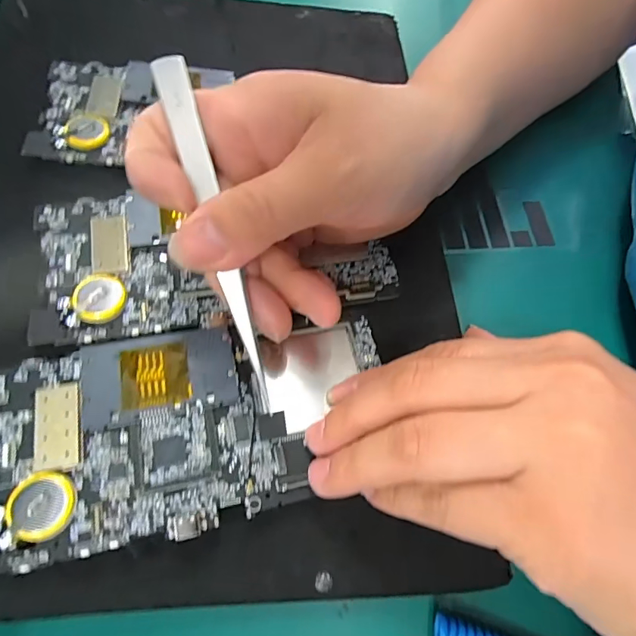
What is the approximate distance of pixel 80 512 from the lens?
0.491 feet

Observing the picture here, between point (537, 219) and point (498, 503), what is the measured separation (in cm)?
18.1

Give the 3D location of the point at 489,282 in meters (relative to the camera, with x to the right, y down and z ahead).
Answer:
(0.088, -0.018, 0.225)

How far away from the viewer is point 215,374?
0.569 feet

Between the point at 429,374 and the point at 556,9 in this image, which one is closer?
the point at 429,374

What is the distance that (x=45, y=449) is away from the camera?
0.154m

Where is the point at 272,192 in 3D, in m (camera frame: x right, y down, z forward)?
(-0.014, -0.039, 0.137)

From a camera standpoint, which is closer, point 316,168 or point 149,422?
point 316,168

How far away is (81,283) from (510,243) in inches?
8.29

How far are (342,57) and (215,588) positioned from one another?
30.2 cm

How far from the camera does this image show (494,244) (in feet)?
0.772

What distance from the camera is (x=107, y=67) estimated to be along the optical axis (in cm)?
24.1

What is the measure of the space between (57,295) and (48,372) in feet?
0.108

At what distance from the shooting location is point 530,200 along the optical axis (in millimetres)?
249

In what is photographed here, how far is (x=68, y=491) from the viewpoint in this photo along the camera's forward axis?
0.152 metres

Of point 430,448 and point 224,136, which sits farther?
point 224,136

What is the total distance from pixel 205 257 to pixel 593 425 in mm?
119

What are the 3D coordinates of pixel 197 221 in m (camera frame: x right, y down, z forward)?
(-0.038, -0.031, 0.139)

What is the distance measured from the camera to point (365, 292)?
20.1cm

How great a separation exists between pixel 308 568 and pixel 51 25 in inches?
13.29

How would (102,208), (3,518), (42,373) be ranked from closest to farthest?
1. (3,518)
2. (42,373)
3. (102,208)

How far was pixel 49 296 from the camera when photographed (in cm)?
18.0

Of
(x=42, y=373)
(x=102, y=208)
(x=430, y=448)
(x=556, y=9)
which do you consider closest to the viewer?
(x=430, y=448)
